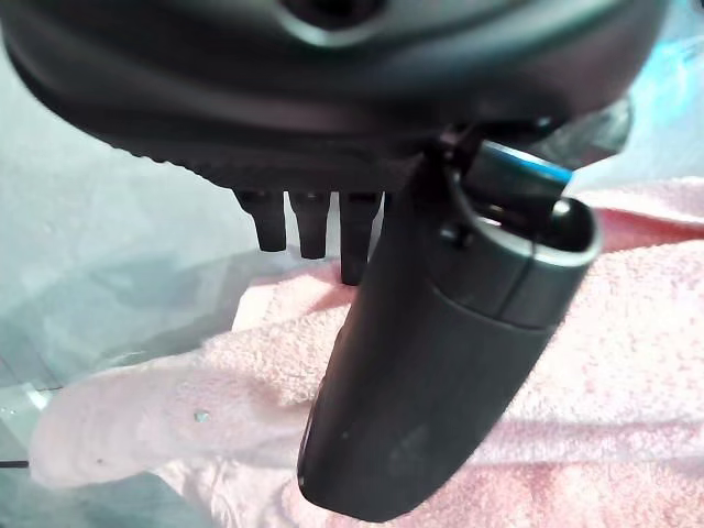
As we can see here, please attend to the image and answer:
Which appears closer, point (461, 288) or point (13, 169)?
point (461, 288)

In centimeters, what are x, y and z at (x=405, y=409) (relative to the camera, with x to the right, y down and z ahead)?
(1.1, 2.7, 6.7)

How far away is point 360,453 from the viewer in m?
0.078

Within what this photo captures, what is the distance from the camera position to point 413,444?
72 mm

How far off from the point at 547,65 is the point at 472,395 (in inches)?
2.07

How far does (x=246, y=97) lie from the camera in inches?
1.73

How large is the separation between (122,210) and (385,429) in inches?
9.70

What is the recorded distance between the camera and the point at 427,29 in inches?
1.51

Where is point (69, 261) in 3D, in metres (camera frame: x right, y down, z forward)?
(-0.224, -0.012, 0.263)

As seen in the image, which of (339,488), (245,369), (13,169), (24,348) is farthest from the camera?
(24,348)

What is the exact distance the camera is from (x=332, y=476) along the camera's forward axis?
8.8 cm

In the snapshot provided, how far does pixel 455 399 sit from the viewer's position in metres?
0.063

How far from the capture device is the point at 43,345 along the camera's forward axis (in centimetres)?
31.3

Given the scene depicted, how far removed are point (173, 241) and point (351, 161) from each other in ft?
0.694

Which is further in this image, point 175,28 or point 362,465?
point 362,465

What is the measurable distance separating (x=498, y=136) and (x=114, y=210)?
267 millimetres

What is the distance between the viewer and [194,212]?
219mm

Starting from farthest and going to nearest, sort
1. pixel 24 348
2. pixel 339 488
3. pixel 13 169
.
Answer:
pixel 24 348 > pixel 13 169 > pixel 339 488

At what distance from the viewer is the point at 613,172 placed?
14.5cm

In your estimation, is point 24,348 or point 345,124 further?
point 24,348

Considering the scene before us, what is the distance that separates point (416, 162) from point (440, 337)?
3.2 centimetres

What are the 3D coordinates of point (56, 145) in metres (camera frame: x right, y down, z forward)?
(-0.202, -0.089, 0.224)

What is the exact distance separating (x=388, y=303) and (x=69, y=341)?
35.9cm
